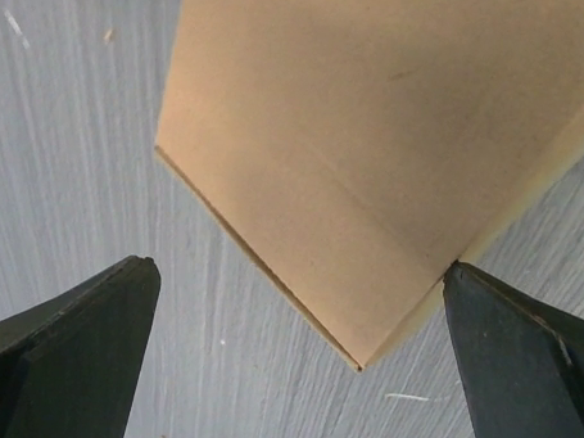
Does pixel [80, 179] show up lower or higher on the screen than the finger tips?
Higher.

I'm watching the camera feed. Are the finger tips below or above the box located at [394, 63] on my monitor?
Below.

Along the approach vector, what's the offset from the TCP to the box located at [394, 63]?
0.037 m.

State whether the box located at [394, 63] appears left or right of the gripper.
Right.

